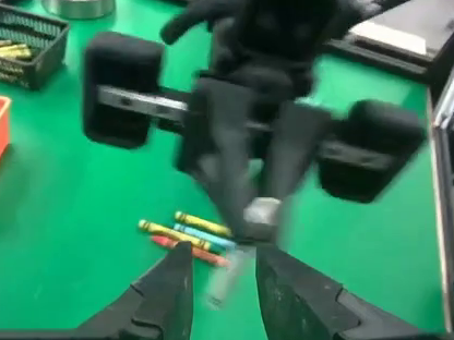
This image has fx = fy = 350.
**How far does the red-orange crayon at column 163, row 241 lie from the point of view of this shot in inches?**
From the lens, the red-orange crayon at column 163, row 241 is about 14.4 in away.

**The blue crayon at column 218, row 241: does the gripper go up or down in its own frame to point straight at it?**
In the gripper frame, pointing straight at the blue crayon at column 218, row 241 requires the gripper to move down.

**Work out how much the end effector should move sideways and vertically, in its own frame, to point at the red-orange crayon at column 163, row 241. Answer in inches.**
To line the gripper up with the red-orange crayon at column 163, row 241 in its own frame, it should move 1.7 in to the left and 4.4 in down.

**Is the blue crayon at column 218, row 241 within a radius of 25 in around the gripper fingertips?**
Yes

